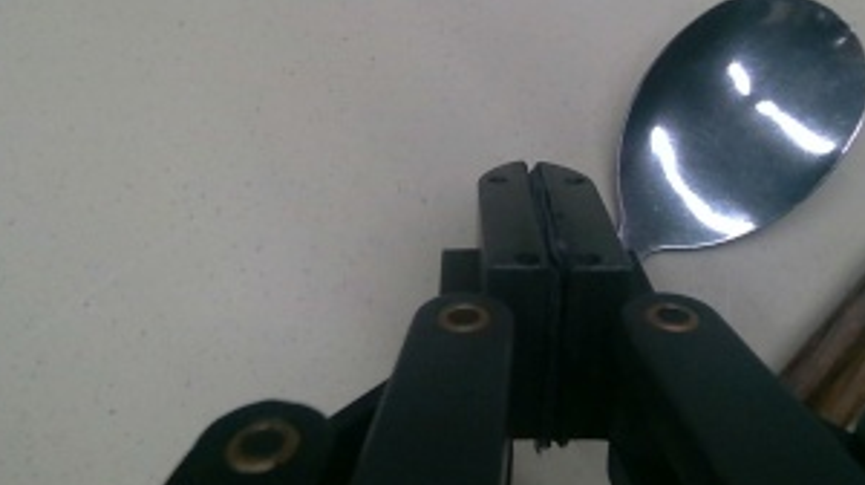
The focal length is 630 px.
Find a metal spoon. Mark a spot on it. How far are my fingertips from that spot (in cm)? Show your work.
Where the fingertips would meet: at (527, 212), depth ~ 11.2 cm
Metal spoon: at (748, 125), depth ~ 11.3 cm
Ahead = object depth - fingertip depth = 11.3 - 11.2 = 0.1 cm
Right of the fingertips ~ 4.0 cm
Down from the fingertips ~ -1.6 cm
Straight-line distance = sqrt(ahead**2 + right**2 + down**2) = sqrt(0.1**2 + 4.0**2 + (-1.6)**2) = 4.3 cm
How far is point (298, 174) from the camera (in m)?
0.120
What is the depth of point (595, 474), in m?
0.086
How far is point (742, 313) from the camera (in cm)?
10.8
